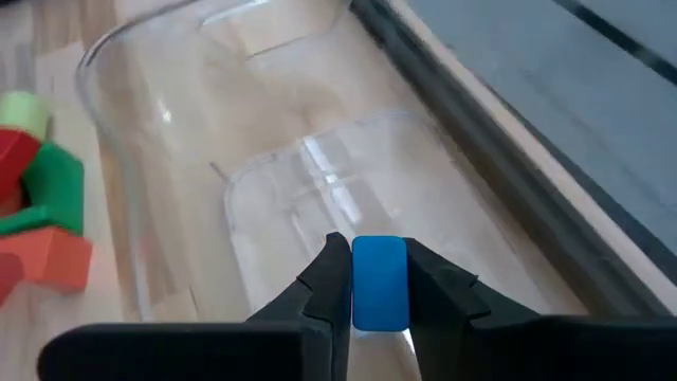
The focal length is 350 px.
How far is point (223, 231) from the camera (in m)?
0.214
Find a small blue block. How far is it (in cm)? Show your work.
Location: (379, 282)
Endpoints: (380, 236), (380, 331)
Span in the image = 331 - 236 = 95 px
Actual span ≈ 2.5 cm
Distance = focal length × actual span / span in the image = 350 × 2.5 / 95 = 9.2 cm
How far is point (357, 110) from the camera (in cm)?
24.7
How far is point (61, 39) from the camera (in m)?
0.317
